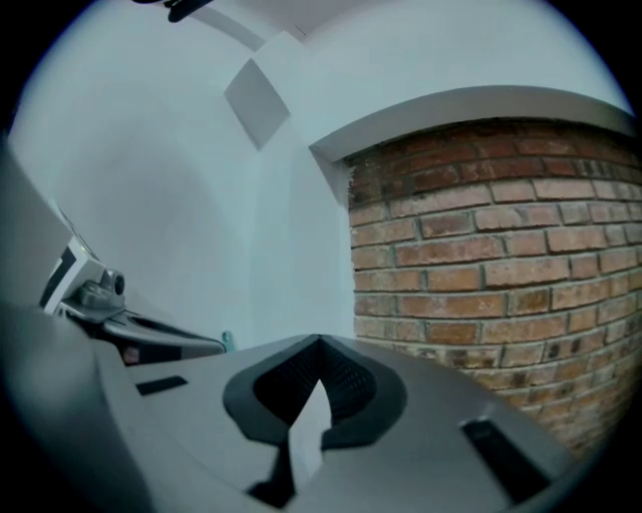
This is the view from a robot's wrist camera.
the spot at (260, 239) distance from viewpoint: 0.322 metres
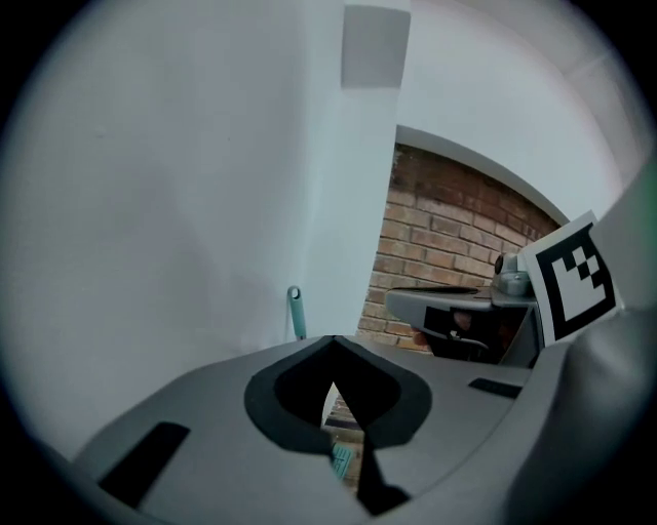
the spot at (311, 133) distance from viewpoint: 0.222 metres
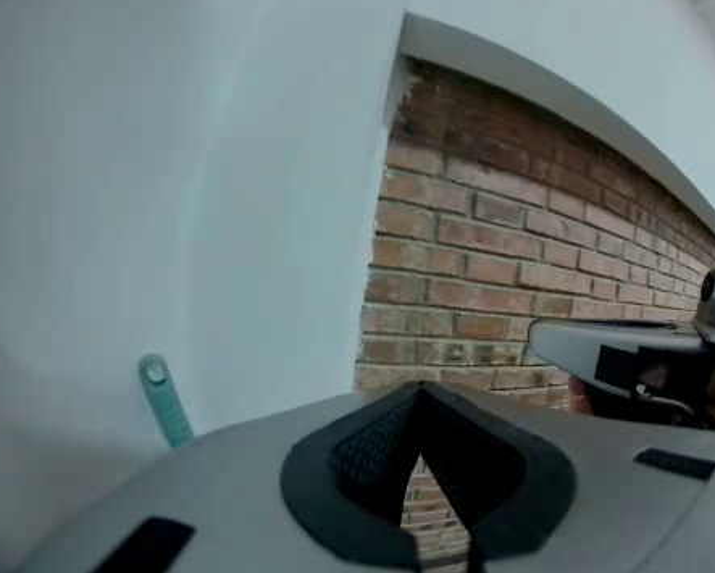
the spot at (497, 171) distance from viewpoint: 0.377 metres
